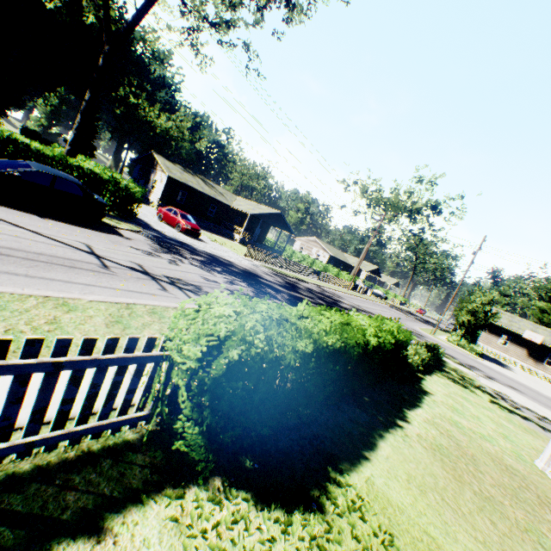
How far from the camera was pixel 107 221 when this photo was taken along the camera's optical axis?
13992 millimetres

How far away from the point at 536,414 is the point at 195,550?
18866 millimetres

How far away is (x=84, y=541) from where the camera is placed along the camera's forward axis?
217cm

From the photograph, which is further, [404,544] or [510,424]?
[510,424]

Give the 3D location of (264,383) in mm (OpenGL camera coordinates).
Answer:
(-129, -1293, -3297)

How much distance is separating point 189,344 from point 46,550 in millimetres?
1736

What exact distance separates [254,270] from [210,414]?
17348 millimetres

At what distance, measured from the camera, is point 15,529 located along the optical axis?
6.79 feet

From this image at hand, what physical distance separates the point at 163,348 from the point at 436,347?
17.3m

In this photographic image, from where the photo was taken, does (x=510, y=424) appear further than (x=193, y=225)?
No

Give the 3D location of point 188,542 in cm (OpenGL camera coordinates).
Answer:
(-77, -238, -246)

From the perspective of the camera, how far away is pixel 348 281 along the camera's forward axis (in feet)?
148

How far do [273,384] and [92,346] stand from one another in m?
2.07

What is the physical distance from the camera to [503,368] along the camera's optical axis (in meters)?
29.8

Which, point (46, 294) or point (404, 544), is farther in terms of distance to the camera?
point (46, 294)

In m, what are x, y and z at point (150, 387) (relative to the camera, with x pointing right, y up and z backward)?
(-1.45, -1.30, -3.18)

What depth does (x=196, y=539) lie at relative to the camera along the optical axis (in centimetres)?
251

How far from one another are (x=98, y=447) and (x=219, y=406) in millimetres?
1351

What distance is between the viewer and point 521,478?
646 centimetres

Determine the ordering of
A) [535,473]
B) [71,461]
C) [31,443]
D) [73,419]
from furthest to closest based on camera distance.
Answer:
[535,473]
[73,419]
[71,461]
[31,443]

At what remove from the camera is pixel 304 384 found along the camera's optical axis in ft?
13.9

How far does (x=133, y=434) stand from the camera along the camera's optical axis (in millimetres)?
3256

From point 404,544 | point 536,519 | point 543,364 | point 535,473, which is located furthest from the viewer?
point 543,364
